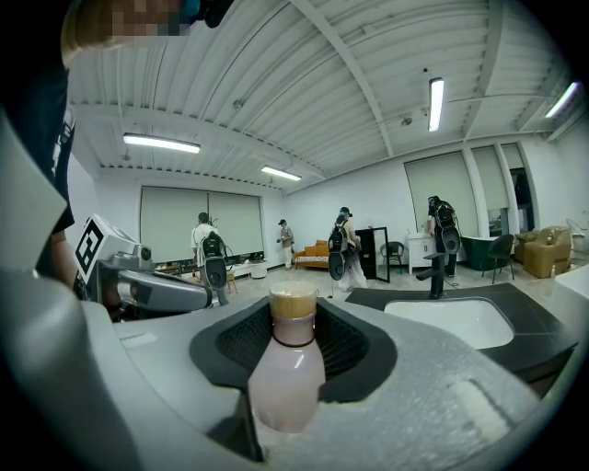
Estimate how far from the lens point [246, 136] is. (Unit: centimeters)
203.9 cm.
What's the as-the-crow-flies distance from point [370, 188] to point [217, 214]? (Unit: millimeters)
4209 mm.
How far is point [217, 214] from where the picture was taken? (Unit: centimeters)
362.7 cm.
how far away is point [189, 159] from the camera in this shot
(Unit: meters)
2.330 m.
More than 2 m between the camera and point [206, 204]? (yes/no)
Yes.
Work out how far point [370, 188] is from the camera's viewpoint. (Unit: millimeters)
3245 mm.
